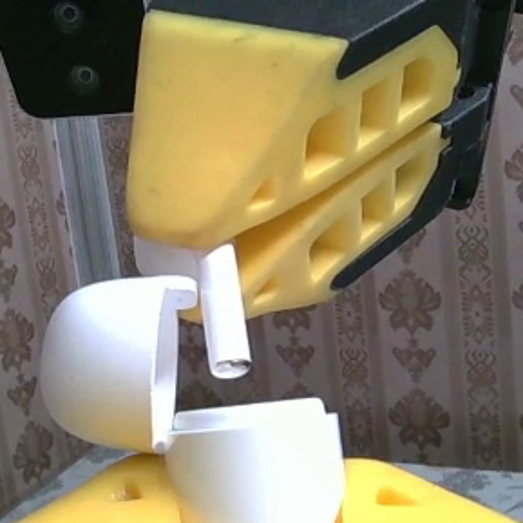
If the raised lid and the white stem-shaped earbud @ column 223, row 321 were packed into a tray keeping their left-to-right order from the photo, which end would the raised lid go in, right or left? -> Left.
Of the white stem-shaped earbud @ column 223, row 321 and the raised lid, how many sit further left in the photo than the raised lid: one or none? -> None.
